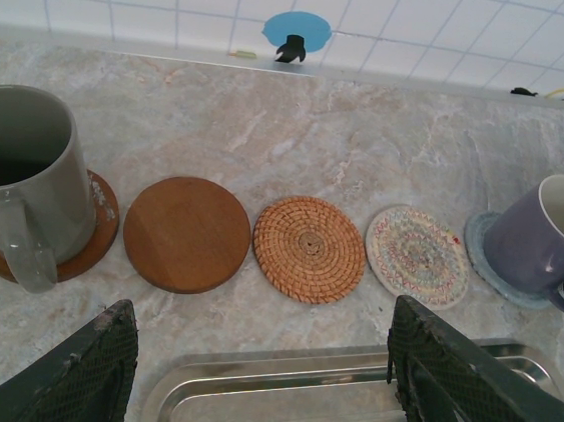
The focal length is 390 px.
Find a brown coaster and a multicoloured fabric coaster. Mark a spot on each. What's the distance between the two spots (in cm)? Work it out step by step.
Brown coaster: at (89, 247), depth ~ 31.4 cm
Multicoloured fabric coaster: at (417, 256), depth ~ 37.9 cm
Difference across the image ~ 29.0 cm
Depth difference = 37.9 - 31.4 = 6.5 cm
Total distance = sqrt(difference across the image**2 + depth difference**2) = sqrt(29.0**2 + 6.5**2) = 29.7 cm
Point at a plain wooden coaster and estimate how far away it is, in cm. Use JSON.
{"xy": [187, 232], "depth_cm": 33.9}
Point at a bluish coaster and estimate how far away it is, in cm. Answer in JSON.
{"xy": [480, 247], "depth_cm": 40.1}
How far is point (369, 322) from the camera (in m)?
0.338
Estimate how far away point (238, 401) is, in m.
0.283
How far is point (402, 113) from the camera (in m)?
0.506
